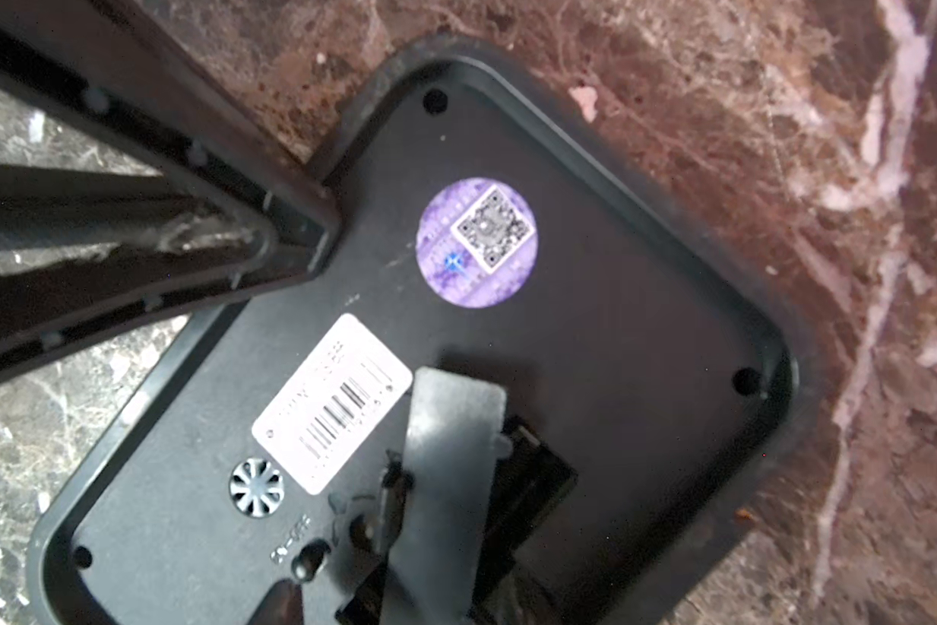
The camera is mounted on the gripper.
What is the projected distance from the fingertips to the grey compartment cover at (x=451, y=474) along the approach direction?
~1.1 cm

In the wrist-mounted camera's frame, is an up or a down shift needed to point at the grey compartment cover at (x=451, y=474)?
up

